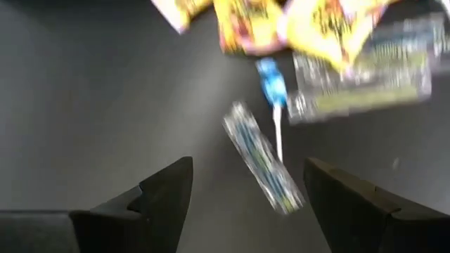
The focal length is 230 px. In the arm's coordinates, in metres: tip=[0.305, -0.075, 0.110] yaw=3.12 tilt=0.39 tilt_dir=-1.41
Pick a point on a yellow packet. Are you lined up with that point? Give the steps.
Yellow packet: pixel (247, 17)
Going straight down, the gripper lands at: (246, 153)
Offset right in the picture ~ 0.001 m
Offset up in the picture ~ 0.117 m
Picture right, in the arm's axes = (cos(yaw), sin(yaw)) = (cos(3.12), sin(3.12)) = (-1.000, 0.022)
Picture up, in the arm's axes = (-sin(yaw), cos(yaw)) = (-0.022, -1.000)
Move = offset right * picture right + offset up * picture up = 0.001 * (-1.000, 0.022) + 0.117 * (-0.022, -1.000) = (-0.004, -0.117) m
Target = tip + move = (0.305, -0.075) + (-0.004, -0.117) = (0.301, -0.192) m
Distance to move = sqrt((-0.004)**2 + (-0.117)**2) = 0.117 m
Lined up (within 0.02 m)? 0.117 >= 0.02, so no
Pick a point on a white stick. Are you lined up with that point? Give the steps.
White stick: pixel (277, 107)
Going straight down, the gripper lands at: (246, 153)
Offset right in the picture ~ 0.029 m
Offset up in the picture ~ 0.043 m
Picture right, in the arm's axes = (cos(yaw), sin(yaw)) = (cos(3.12), sin(3.12)) = (-1.000, 0.022)
Picture up, in the arm's axes = (-sin(yaw), cos(yaw)) = (-0.022, -1.000)
Move = offset right * picture right + offset up * picture up = 0.029 * (-1.000, 0.022) + 0.043 * (-0.022, -1.000) = (-0.030, -0.042) m
Target = tip + move = (0.305, -0.075) + (-0.030, -0.042) = (0.275, -0.117) m
Distance to move = sqrt((-0.030)**2 + (-0.042)**2) = 0.052 m
Lined up (within 0.02 m)? 0.052 >= 0.02, so no
